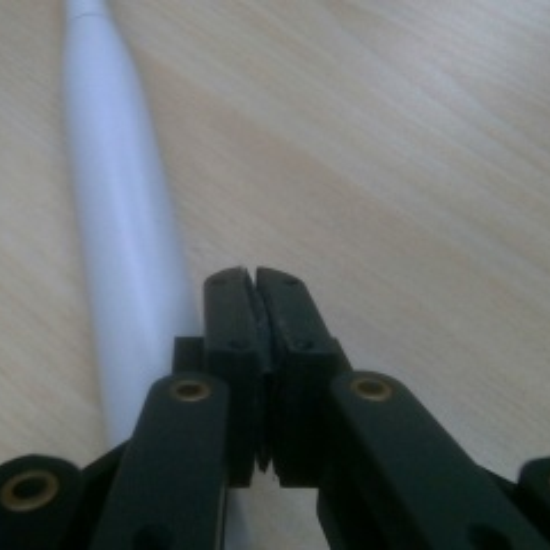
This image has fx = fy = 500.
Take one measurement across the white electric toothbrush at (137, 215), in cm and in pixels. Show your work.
True span ≈ 2.6 cm
Edges: (78, 224), (171, 211)
Span in pixels = sqrt((171 - 78)^2 + (224 - 211)^2) = 94 px
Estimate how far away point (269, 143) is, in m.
0.16
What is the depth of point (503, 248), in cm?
14.4
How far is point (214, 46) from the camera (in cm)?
17.2
